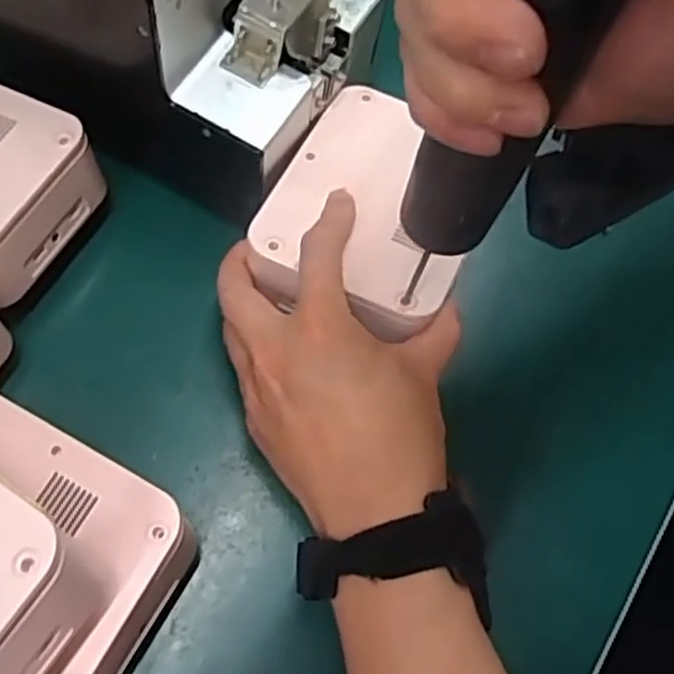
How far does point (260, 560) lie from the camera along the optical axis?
1.162 ft

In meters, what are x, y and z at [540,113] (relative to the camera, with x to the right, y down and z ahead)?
(0.052, -0.058, 0.202)

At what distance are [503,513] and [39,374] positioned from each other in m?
0.26

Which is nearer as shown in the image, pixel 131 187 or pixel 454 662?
pixel 454 662

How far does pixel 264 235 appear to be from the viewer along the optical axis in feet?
1.16

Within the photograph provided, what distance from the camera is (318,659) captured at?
33.8 centimetres

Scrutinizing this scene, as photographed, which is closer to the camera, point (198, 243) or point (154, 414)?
point (154, 414)

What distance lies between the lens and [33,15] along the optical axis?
386 millimetres

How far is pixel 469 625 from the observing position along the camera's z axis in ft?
0.93

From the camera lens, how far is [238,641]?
1.101ft

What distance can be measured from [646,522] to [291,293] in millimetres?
212

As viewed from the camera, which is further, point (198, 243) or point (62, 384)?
point (198, 243)

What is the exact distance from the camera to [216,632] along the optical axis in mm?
336

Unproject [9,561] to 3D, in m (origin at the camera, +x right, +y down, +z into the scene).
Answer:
(-0.107, 0.073, 0.228)

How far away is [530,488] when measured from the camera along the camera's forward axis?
0.40 metres

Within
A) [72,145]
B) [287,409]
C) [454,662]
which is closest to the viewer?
[454,662]

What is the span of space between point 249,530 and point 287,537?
1.9cm

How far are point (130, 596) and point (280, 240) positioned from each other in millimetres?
173

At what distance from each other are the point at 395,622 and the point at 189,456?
14.0cm

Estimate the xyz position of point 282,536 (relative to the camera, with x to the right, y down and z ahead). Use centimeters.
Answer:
(-2.8, 9.9, 36.1)

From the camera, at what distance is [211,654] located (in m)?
0.33

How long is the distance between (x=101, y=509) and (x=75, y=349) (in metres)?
0.12

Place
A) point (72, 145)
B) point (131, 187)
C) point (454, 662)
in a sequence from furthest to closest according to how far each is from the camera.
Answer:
point (131, 187) > point (72, 145) > point (454, 662)
